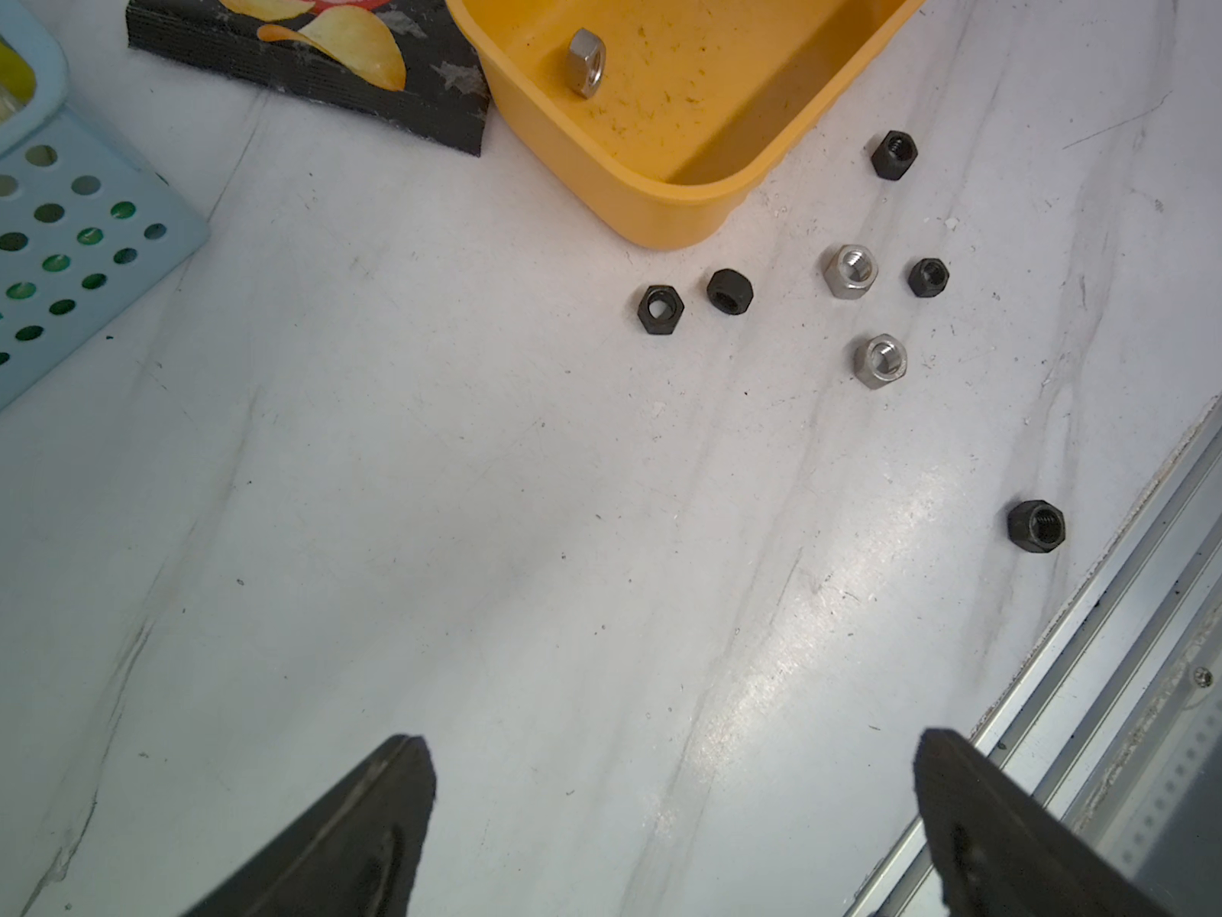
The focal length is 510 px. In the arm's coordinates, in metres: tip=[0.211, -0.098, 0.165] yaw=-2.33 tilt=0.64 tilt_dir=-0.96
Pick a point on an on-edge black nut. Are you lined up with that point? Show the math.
On-edge black nut: pixel (732, 291)
Spot straight below the gripper: (604, 624)
Offset right in the picture ~ 0.061 m
Offset up in the picture ~ 0.151 m
Picture right, in the arm's axes = (cos(yaw), sin(yaw)) = (cos(-2.33), sin(-2.33)) = (-0.688, -0.725)
Picture up, in the arm's axes = (-sin(yaw), cos(yaw)) = (0.725, -0.688)
Move = offset right * picture right + offset up * picture up = 0.061 * (-0.688, -0.725) + 0.151 * (0.725, -0.688) = (0.068, -0.148) m
Goal = tip + move = (0.211, -0.098) + (0.068, -0.148) = (0.279, -0.246) m
Distance to move = sqrt(0.068**2 + (-0.148)**2) = 0.163 m
Lined up (within 0.02 m)? 0.163 >= 0.02, so no
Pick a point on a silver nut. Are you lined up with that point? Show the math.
Silver nut: pixel (849, 275)
Spot straight below the gripper: (604, 624)
Offset right in the picture ~ 0.131 m
Offset up in the picture ~ 0.171 m
Picture right, in the arm's axes = (cos(yaw), sin(yaw)) = (cos(-2.33), sin(-2.33)) = (-0.688, -0.725)
Picture up, in the arm's axes = (-sin(yaw), cos(yaw)) = (0.725, -0.688)
Move = offset right * picture right + offset up * picture up = 0.131 * (-0.688, -0.725) + 0.171 * (0.725, -0.688) = (0.034, -0.213) m
Goal = tip + move = (0.211, -0.098) + (0.034, -0.213) = (0.245, -0.311) m
Distance to move = sqrt(0.034**2 + (-0.213)**2) = 0.216 m
Lined up (within 0.02 m)? 0.216 >= 0.02, so no
